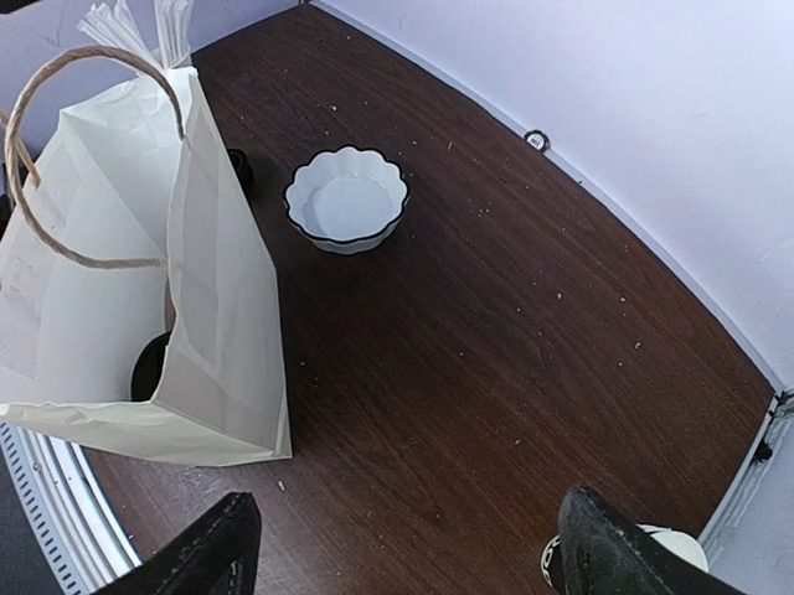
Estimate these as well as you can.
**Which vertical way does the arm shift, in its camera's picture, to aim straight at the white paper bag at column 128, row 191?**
up

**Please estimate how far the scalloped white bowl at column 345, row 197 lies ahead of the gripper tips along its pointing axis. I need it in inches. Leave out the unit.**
17.2

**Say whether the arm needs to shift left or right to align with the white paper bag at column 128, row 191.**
left

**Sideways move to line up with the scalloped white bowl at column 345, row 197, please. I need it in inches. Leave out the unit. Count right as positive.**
-2.9

